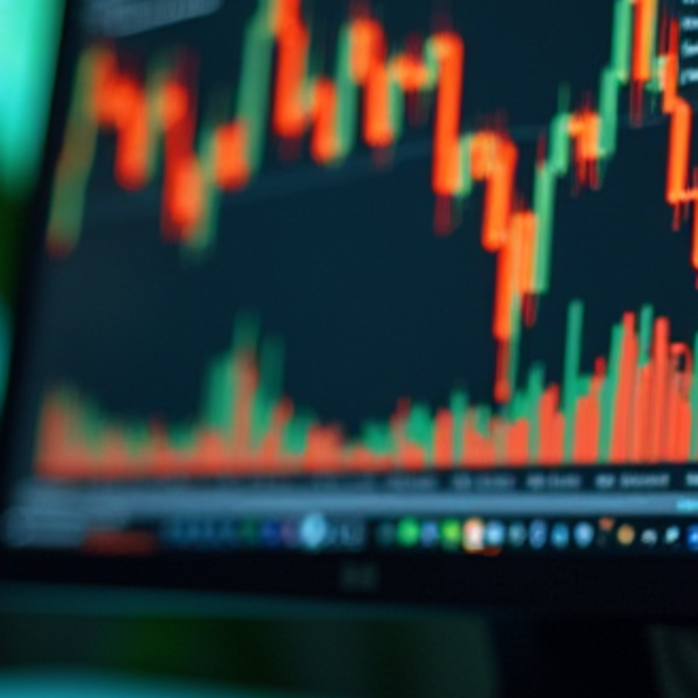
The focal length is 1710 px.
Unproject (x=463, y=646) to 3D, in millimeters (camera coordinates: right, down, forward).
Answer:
(89, 231, 1328)

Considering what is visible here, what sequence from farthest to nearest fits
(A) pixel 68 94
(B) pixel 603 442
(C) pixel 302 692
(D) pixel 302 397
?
(C) pixel 302 692
(A) pixel 68 94
(D) pixel 302 397
(B) pixel 603 442

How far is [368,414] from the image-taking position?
0.88m

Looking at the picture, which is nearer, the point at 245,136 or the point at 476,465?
the point at 476,465

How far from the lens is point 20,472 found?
3.44 ft

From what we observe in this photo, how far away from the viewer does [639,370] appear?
2.54 ft

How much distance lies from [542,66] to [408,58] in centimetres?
9

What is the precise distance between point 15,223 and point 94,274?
2.40 ft

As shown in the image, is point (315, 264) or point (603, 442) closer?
point (603, 442)

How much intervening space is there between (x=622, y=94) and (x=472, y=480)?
7.5 inches

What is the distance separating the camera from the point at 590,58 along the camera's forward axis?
0.83 metres

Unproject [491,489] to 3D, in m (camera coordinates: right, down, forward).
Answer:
(0.07, 0.07, 0.81)

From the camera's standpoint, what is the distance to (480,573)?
2.64 feet

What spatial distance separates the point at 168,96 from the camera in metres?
1.03

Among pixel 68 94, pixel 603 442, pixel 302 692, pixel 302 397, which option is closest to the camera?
pixel 603 442

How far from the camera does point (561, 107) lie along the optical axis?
83 cm

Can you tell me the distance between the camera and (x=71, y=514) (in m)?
1.00

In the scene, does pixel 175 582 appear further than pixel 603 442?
Yes

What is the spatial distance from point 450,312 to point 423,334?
0.06 ft

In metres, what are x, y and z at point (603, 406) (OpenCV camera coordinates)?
(0.11, 0.03, 0.78)

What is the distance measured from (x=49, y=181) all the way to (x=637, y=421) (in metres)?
0.47

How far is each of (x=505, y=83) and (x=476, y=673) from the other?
589 mm

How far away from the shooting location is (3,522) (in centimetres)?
104
